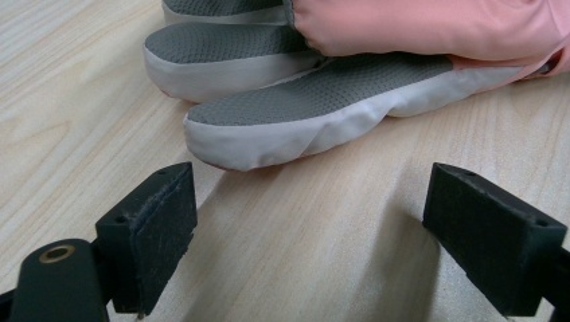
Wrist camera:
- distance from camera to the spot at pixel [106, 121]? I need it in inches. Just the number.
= 4.8
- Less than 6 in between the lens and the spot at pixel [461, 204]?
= Yes
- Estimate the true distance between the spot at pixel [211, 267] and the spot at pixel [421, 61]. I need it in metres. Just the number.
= 0.106
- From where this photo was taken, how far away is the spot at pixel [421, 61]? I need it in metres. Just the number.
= 0.109
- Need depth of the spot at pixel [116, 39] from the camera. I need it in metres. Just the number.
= 0.146
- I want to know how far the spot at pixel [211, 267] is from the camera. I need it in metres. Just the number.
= 0.095
